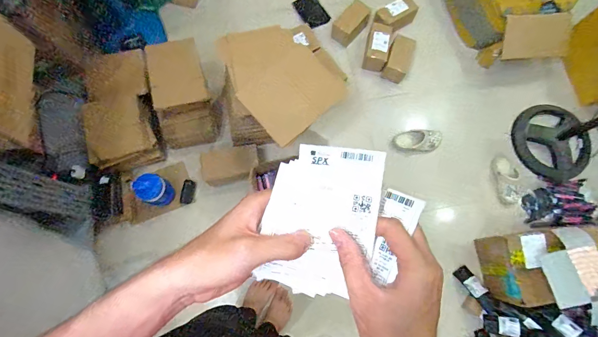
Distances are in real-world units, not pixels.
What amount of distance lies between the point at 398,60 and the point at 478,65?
1.589 feet

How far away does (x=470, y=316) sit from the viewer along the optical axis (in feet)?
4.589

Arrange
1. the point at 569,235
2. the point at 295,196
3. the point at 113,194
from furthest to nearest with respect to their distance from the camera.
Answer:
the point at 113,194
the point at 569,235
the point at 295,196

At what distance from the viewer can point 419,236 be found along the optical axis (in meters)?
0.304

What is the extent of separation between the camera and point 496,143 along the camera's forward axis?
1778 mm

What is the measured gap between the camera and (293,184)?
302mm

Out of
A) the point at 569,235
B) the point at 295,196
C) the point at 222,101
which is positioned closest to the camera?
the point at 295,196

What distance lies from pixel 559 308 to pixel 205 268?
1.490 m

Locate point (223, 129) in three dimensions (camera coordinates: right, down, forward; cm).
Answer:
(-35.9, -18.4, 158.7)

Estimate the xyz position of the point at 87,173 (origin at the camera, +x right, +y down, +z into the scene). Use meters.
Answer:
(-0.849, 0.022, 1.341)

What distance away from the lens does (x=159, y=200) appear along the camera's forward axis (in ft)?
4.461

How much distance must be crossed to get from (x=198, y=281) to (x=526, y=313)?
58.88 inches

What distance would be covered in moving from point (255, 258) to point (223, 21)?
1948 mm

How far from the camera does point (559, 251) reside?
124.9 cm

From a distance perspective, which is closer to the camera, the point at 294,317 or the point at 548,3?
the point at 294,317

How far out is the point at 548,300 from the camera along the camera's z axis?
1255mm

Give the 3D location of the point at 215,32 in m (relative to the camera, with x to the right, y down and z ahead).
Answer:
(-0.485, -0.792, 1.951)

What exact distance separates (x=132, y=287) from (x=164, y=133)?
128.1 centimetres

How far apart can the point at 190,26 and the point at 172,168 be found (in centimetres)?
88.0

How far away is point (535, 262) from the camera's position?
1266 millimetres

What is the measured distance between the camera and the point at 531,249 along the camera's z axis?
1.274 meters

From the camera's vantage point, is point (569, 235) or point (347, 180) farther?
point (569, 235)

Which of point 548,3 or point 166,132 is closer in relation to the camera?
point 166,132
